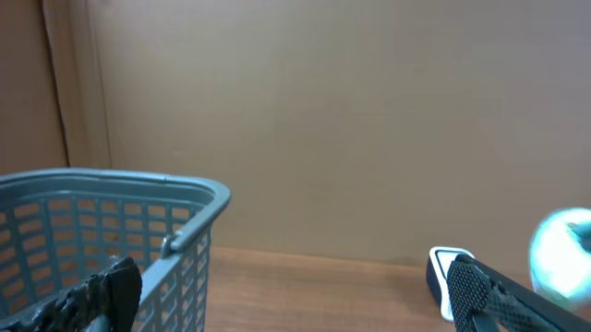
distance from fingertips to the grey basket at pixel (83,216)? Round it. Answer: 17 in
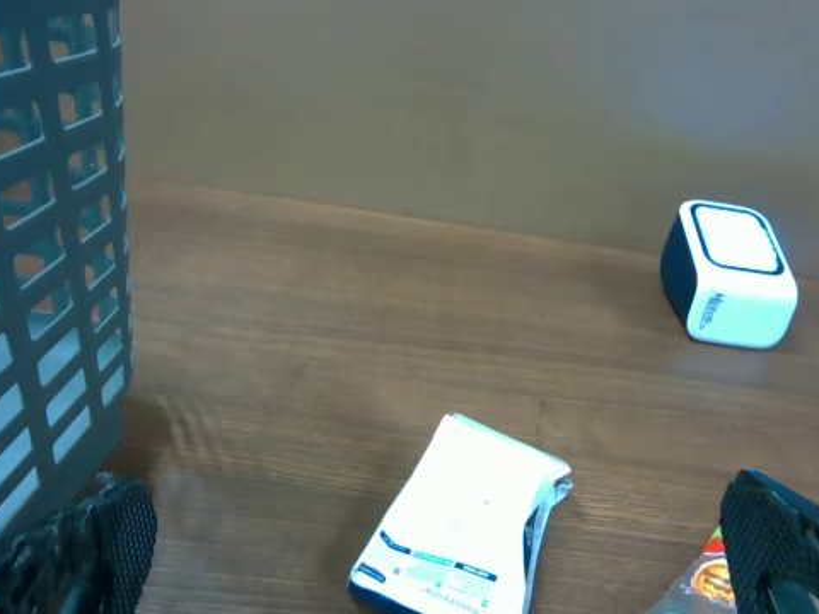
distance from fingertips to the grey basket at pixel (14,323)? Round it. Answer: 7 in
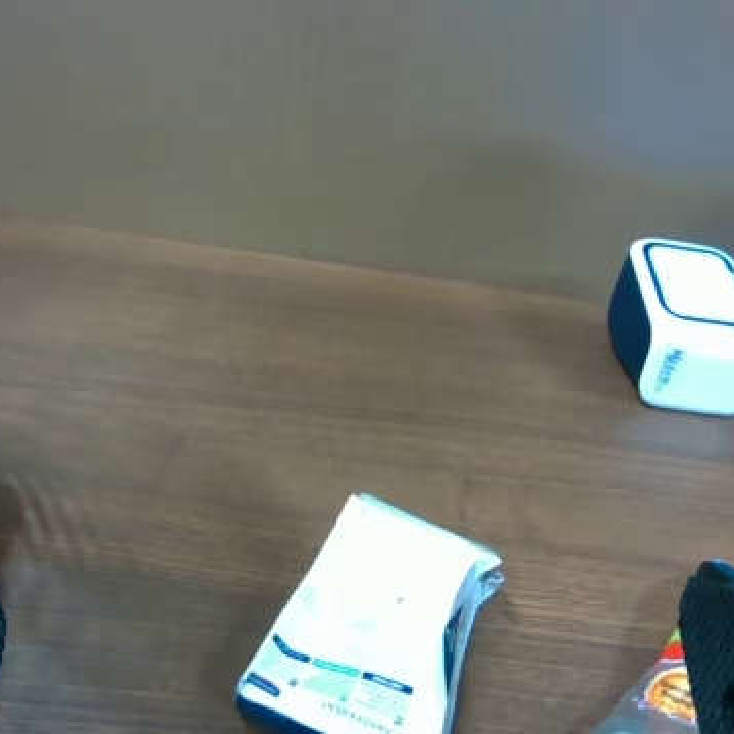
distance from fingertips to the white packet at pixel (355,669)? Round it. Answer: 7 in
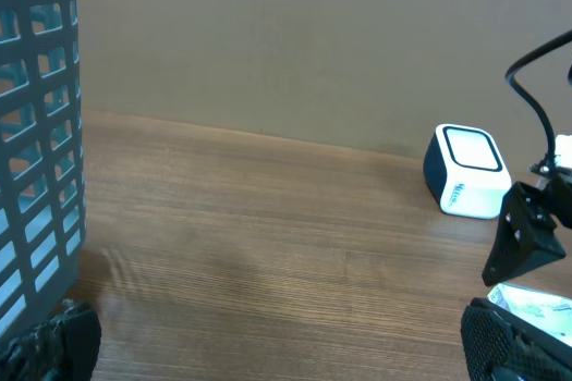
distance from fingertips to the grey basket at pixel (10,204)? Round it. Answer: 7 in
